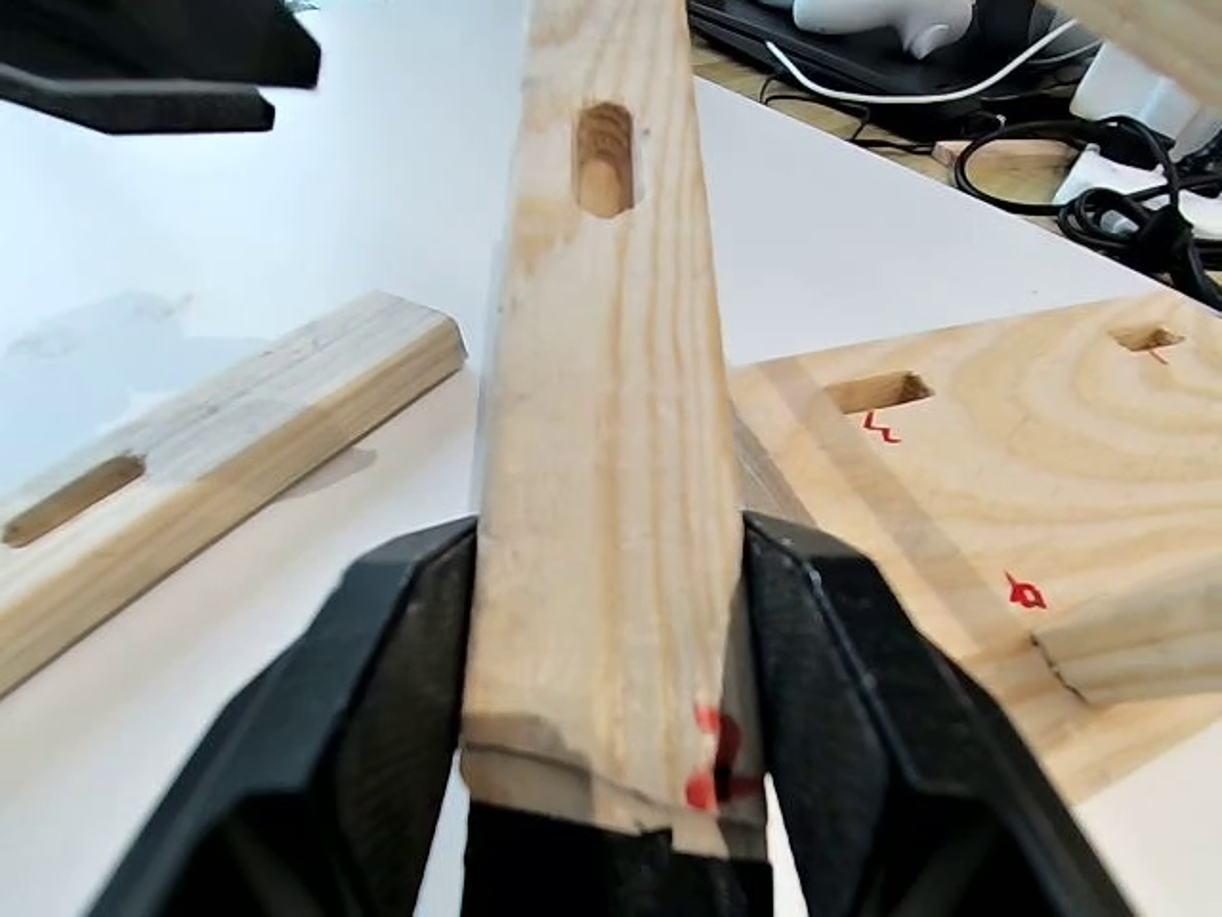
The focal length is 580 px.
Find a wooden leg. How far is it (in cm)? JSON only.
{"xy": [602, 323], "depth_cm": 10.8}
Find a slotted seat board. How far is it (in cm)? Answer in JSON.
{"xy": [955, 480], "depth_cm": 16.6}
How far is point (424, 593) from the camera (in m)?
0.070
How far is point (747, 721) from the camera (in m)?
0.078
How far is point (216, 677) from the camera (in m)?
0.134
